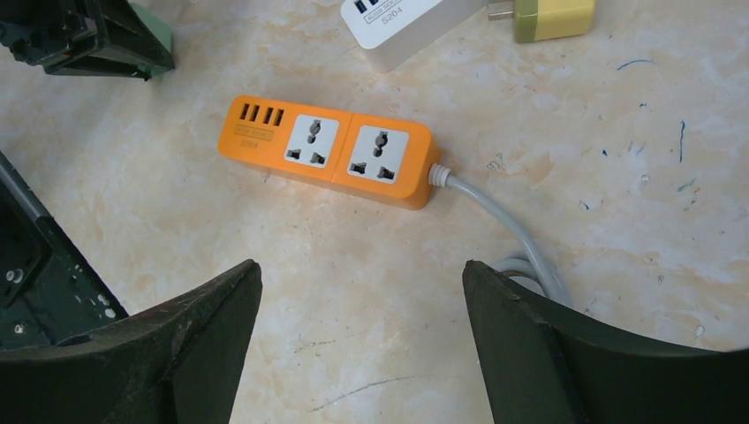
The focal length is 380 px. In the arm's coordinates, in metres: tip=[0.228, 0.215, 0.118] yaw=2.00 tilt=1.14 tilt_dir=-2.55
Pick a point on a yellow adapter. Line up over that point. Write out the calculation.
Yellow adapter: at (362, 155)
Spot straight below the gripper: (419, 284)
Offset right in the picture ≈ -0.027 m
Offset up in the picture ≈ 0.080 m
Picture right, in the arm's axes = (cos(yaw), sin(yaw)) = (cos(2.00), sin(2.00)) = (-0.416, 0.909)
Picture up, in the arm's axes = (-sin(yaw), cos(yaw)) = (-0.909, -0.416)
Move = offset right × picture right + offset up × picture up = -0.027 × (-0.416, 0.909) + 0.080 × (-0.909, -0.416) = (-0.061, -0.058) m
New position = tip + move = (0.228, 0.215) + (-0.061, -0.058) = (0.167, 0.157) m
Length of the move = √((-0.061)² + (-0.058)²) = 0.084 m
Lined up already (within 0.02 m)? 0.084 ≥ 0.02, so no
